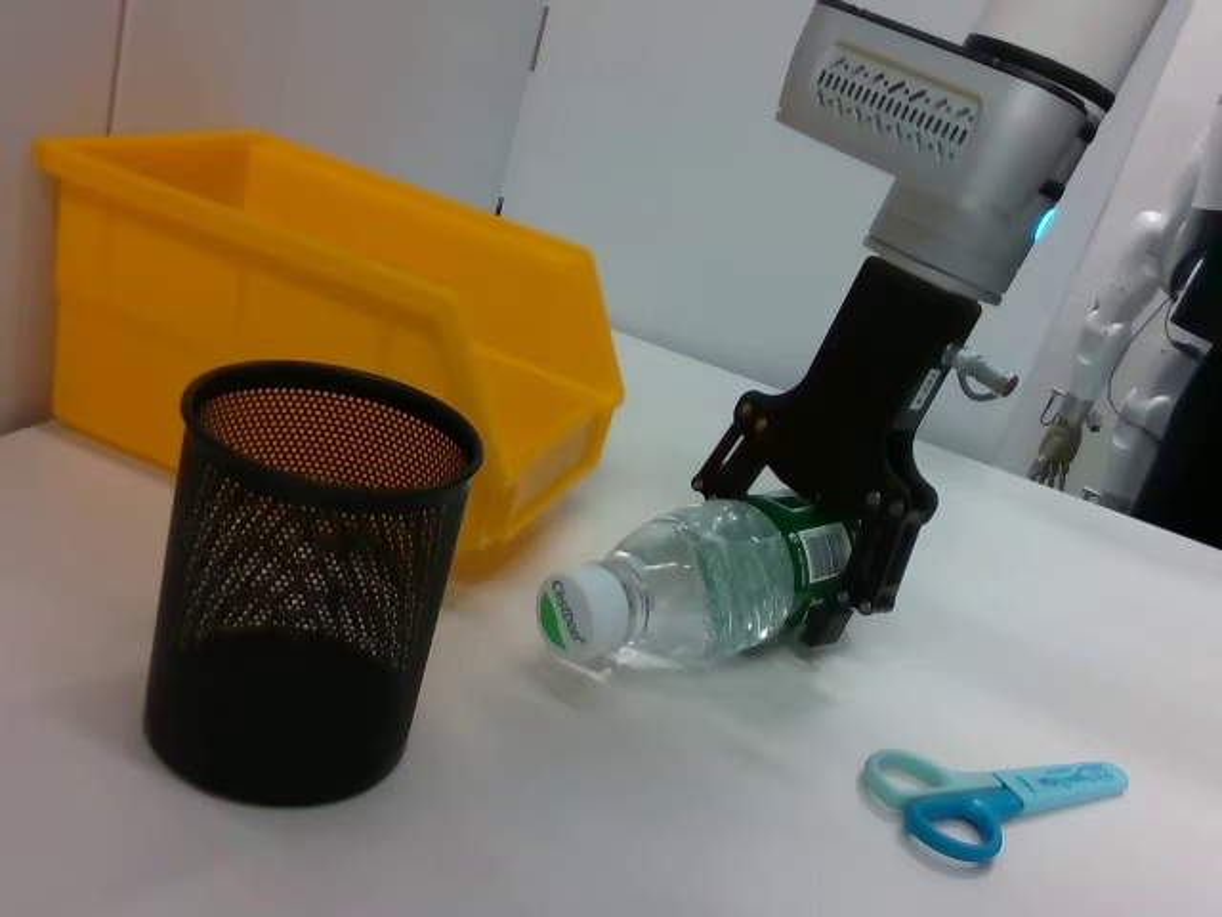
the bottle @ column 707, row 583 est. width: 6.1 cm.
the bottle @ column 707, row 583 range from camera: 43.5 cm.
